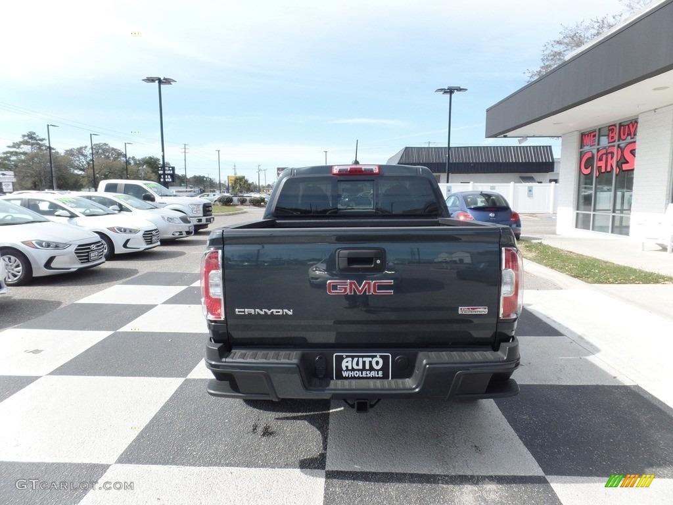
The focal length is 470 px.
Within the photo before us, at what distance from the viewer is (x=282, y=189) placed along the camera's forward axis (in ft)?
14.9

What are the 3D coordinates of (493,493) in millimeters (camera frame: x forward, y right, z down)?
(2719, 904, 1383)

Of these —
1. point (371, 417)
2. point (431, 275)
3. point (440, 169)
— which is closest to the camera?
point (431, 275)

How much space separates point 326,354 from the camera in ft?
9.23

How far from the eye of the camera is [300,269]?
8.99 ft

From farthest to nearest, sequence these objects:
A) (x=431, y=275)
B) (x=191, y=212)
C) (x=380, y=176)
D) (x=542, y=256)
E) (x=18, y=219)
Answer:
1. (x=191, y=212)
2. (x=542, y=256)
3. (x=18, y=219)
4. (x=380, y=176)
5. (x=431, y=275)

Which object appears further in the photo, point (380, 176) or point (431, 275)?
point (380, 176)

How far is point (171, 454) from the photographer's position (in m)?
3.09

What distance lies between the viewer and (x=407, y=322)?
2.79 metres

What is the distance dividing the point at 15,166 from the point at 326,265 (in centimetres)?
8277

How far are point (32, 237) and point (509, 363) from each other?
825cm

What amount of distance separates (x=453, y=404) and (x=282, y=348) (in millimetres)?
1714

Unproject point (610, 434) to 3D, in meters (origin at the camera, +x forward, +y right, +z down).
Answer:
(3.36, 1.94, 1.29)

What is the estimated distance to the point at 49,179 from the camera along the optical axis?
70438 mm

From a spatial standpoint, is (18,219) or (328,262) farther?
(18,219)

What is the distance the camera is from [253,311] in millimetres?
2807

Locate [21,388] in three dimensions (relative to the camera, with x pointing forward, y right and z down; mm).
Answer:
(4066, -2707, 1166)

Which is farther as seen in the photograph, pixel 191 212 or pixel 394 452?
pixel 191 212

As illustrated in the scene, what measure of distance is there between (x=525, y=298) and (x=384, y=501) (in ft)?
17.5

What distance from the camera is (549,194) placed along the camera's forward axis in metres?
30.1

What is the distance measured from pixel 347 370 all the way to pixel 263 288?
70cm

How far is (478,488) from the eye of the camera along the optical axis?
277cm

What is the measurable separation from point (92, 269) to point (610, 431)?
9541 mm
